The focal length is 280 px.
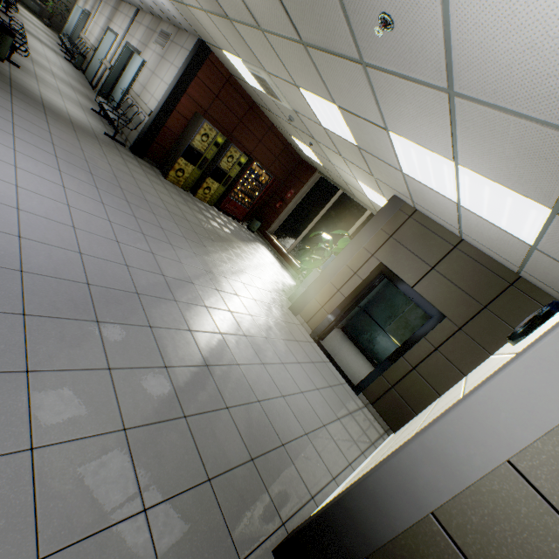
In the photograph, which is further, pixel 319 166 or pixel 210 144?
pixel 319 166

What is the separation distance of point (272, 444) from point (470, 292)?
3983mm

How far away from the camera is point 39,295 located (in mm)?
2244

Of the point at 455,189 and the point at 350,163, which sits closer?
the point at 455,189

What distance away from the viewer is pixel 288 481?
2.52m

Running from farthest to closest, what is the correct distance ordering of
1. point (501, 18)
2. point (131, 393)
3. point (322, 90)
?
point (322, 90), point (131, 393), point (501, 18)

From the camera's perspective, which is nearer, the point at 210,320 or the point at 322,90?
the point at 210,320

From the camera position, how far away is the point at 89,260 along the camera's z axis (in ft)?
9.79

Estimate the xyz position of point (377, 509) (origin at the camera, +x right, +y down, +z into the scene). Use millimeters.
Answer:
(583, 1365, 1657)

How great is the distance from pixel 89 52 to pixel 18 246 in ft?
50.2

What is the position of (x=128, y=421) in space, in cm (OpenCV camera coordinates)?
(-106, 99, 196)

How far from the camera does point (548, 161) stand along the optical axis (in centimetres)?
206

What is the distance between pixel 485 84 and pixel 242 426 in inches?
131

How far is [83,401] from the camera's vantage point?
186 centimetres

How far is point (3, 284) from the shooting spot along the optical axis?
211 centimetres

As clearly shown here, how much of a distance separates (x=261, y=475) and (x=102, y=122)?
31.3 feet

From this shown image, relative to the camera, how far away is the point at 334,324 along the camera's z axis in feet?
19.5

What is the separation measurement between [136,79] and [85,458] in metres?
10.6

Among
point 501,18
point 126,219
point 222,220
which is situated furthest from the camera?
point 222,220

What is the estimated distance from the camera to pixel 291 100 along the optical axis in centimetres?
556

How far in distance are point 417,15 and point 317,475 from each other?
12.8 ft

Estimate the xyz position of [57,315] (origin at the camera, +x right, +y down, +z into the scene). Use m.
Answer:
(-1.76, 0.29, 2.21)

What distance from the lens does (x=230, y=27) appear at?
466cm
